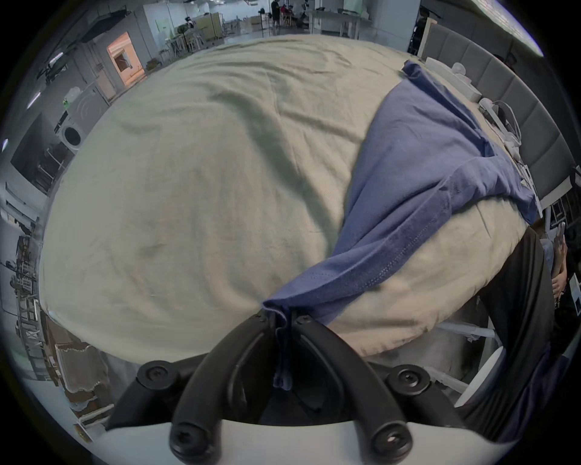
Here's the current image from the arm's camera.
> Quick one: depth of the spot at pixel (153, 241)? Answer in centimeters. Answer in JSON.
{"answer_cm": 12}
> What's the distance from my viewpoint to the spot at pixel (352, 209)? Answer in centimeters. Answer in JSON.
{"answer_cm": 12}
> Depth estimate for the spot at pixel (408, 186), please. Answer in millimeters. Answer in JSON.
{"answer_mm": 116}
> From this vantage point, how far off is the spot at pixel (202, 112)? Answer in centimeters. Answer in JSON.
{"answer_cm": 17}
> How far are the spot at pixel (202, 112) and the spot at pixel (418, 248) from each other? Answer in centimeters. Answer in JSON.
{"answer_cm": 29}
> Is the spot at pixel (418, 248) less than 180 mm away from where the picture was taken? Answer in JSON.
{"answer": true}
